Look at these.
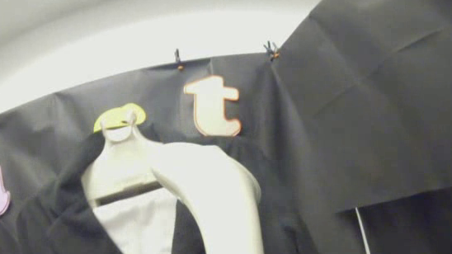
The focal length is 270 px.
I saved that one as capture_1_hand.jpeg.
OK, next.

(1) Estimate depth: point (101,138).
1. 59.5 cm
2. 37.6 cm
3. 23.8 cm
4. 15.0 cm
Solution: 2.
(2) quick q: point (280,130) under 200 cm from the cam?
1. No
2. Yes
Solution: 2.
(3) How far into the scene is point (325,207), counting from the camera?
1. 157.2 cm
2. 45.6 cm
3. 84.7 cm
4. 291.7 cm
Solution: 3.
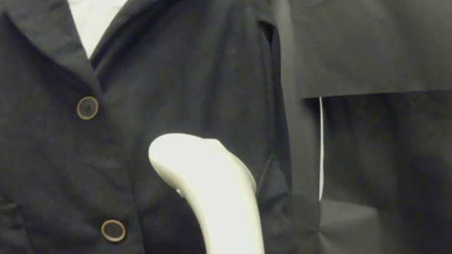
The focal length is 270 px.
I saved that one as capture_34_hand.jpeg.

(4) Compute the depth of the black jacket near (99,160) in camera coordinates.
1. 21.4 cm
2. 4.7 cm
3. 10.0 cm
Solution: 1.
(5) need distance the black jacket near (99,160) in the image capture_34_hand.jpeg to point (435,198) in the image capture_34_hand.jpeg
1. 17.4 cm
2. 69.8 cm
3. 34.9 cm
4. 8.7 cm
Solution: 2.
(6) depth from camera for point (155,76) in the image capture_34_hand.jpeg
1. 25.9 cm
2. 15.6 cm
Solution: 1.
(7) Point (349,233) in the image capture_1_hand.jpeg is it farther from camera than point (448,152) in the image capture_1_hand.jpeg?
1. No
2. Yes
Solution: 2.
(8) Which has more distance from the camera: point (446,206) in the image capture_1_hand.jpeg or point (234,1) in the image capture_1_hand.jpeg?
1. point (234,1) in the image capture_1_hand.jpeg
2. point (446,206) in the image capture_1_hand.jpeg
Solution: 1.
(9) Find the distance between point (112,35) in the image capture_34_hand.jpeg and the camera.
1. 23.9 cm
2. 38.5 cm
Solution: 1.
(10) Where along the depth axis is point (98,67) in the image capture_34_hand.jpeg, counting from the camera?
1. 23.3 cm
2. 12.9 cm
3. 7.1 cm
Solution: 1.
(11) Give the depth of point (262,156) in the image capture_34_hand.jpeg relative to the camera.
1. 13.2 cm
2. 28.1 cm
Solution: 2.
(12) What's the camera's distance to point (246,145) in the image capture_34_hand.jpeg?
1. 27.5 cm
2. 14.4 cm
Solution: 1.
